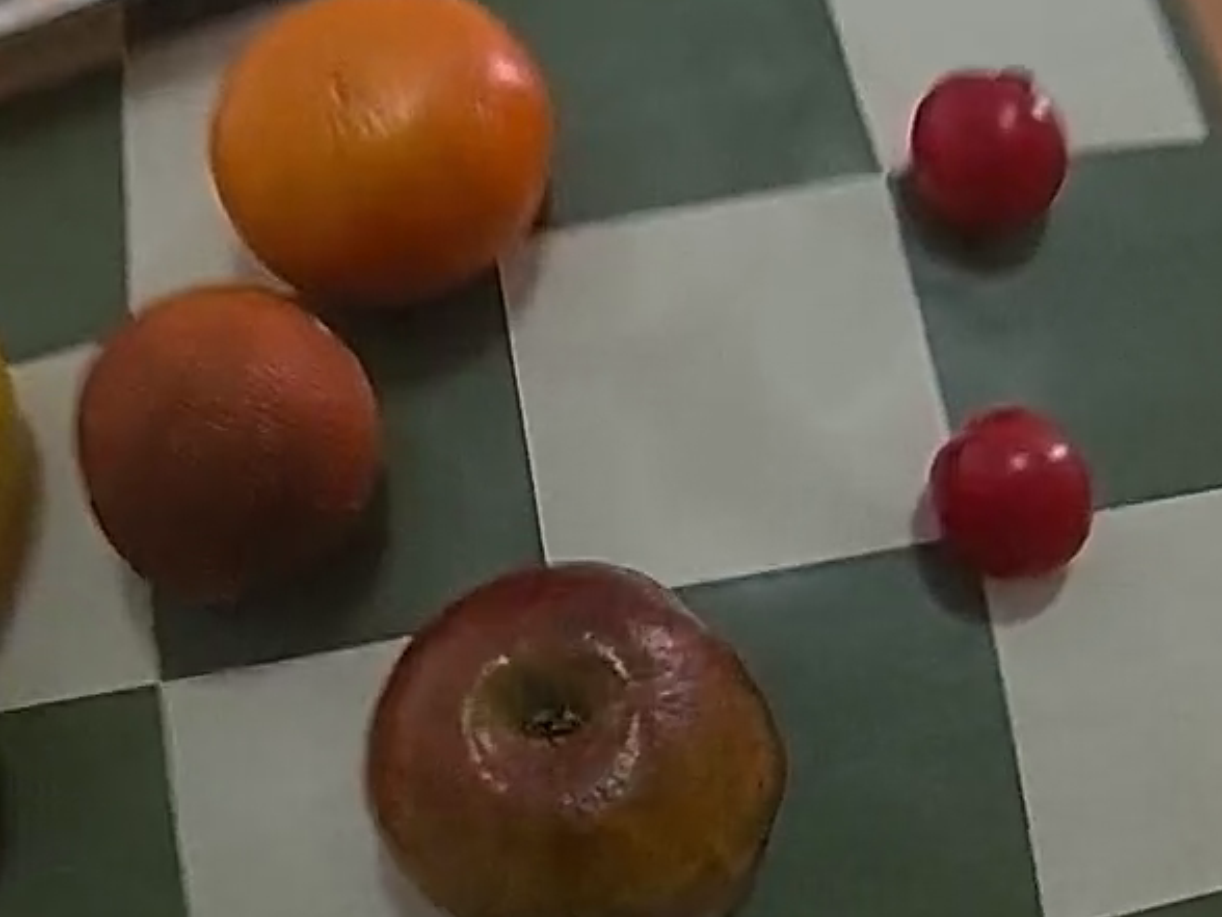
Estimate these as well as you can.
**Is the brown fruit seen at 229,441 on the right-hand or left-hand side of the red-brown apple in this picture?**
left

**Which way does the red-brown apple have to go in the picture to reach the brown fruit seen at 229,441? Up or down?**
up

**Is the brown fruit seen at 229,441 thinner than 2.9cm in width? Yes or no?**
no

